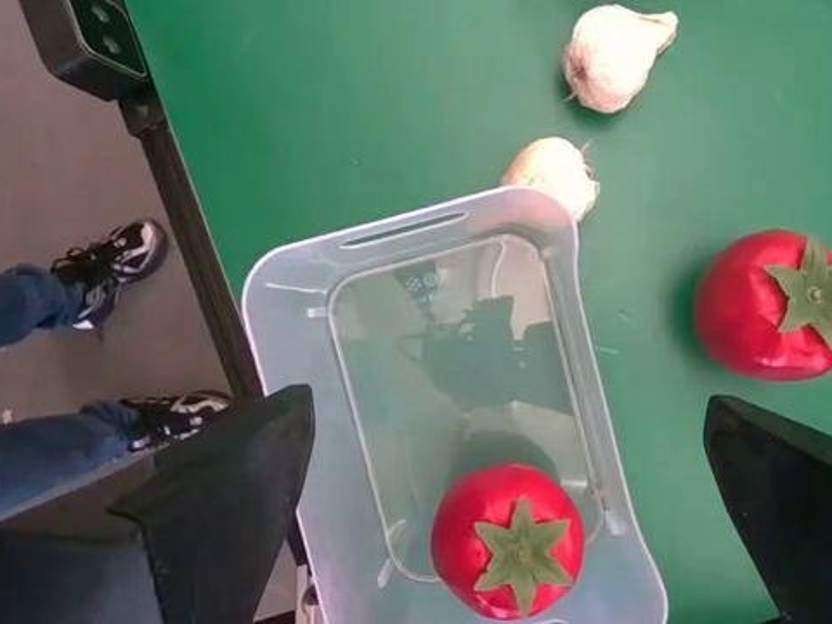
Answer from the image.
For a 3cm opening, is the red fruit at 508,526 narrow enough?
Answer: no
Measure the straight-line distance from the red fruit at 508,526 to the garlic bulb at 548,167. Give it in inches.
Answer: approx. 6.4in
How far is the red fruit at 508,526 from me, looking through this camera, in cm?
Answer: approx. 24.2cm
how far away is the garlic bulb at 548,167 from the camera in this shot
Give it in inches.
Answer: approx. 10.4in
